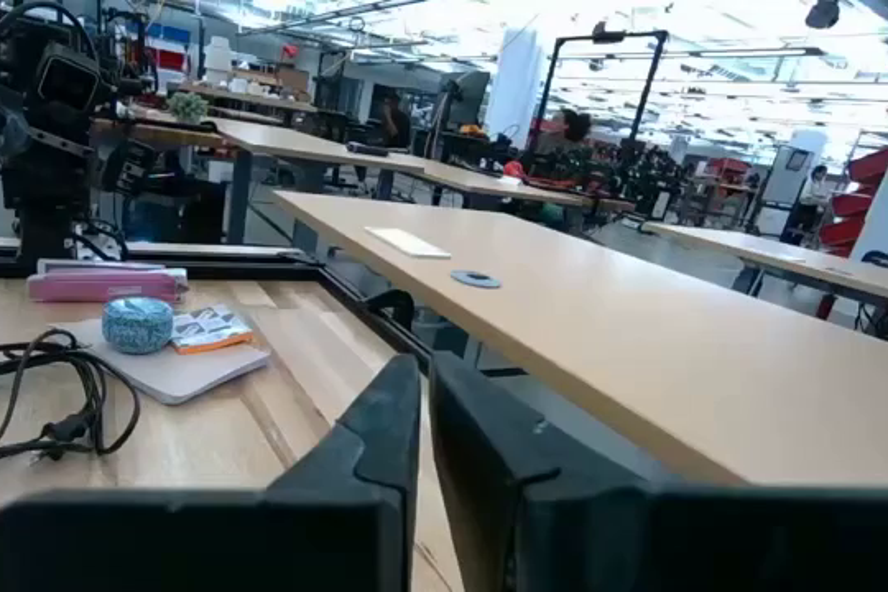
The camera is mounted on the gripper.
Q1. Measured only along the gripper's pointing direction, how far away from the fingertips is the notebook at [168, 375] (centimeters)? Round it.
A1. 32 cm forward.

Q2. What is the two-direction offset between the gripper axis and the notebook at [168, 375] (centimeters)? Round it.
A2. It's 19 cm left and 17 cm down.

